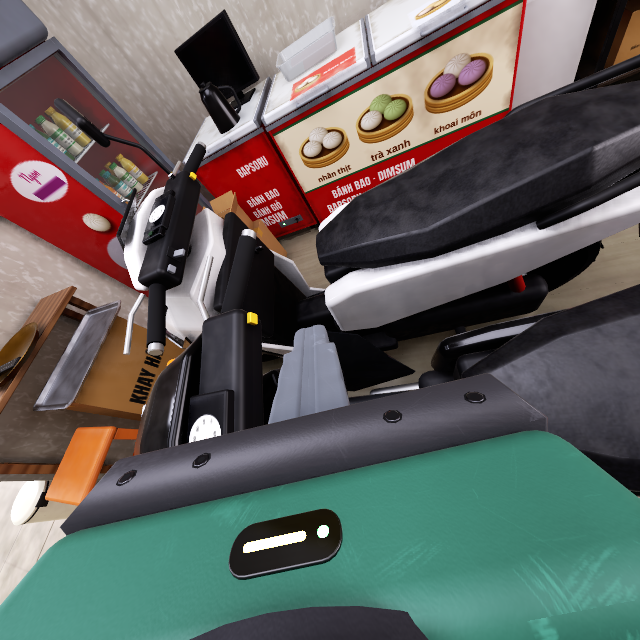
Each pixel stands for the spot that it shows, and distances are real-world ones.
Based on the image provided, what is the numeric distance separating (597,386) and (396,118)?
1.466 meters

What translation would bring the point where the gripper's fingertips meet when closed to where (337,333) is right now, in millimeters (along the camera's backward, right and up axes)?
(-513, 52, -21)

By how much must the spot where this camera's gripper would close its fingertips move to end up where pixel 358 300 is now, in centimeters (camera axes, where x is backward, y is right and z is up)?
(-57.4, 11.7, 7.3)

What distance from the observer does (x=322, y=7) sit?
143.9cm

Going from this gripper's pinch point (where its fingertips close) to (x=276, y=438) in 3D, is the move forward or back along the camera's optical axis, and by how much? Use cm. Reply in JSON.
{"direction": "back", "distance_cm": 11.7}

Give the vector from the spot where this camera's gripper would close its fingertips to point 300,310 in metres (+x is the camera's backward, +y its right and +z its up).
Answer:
(-0.964, -0.082, 0.058)

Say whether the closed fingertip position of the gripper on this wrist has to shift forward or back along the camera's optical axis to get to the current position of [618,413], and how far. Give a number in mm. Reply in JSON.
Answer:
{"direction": "forward", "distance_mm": 167}

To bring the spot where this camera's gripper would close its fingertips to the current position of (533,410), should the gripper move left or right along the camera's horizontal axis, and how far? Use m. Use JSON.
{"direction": "right", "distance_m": 0.051}

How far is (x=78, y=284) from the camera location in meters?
1.609

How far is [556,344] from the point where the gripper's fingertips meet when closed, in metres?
0.437

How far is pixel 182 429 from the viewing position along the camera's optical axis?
344 millimetres

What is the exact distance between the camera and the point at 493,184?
553 millimetres

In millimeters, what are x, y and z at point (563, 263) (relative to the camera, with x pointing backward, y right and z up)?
(-940, 883, 205)

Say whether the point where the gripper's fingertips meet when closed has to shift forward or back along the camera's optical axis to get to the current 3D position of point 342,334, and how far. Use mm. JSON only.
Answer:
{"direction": "forward", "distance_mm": 532}

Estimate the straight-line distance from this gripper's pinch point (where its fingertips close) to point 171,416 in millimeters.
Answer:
276

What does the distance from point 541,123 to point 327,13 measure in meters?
1.655

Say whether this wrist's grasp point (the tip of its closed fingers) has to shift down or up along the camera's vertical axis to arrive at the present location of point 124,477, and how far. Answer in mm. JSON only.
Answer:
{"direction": "down", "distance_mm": 25}

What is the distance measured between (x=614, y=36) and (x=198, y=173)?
215.0 cm

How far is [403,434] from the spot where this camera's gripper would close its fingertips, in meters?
0.129

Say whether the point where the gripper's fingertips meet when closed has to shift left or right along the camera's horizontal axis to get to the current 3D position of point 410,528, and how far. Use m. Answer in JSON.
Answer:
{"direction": "right", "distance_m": 0.019}
